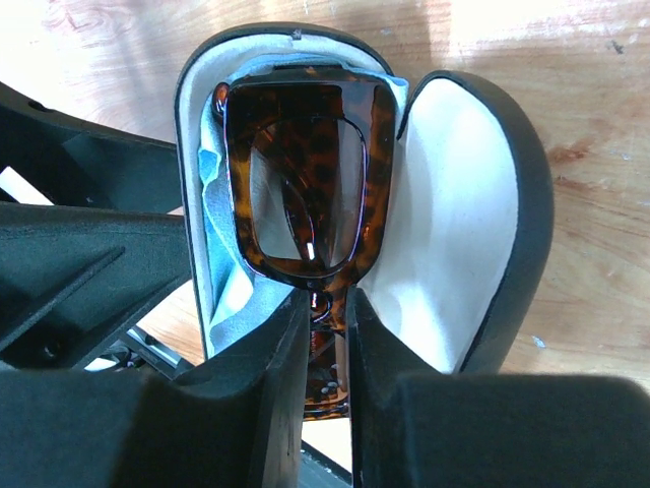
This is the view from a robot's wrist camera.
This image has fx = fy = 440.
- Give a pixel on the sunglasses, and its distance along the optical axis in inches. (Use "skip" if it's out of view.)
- (311, 173), 5.2 inches
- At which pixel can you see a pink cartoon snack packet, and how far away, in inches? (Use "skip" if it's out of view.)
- skip
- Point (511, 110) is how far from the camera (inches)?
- roughly 3.8 inches
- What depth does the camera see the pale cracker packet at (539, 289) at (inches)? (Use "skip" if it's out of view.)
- skip
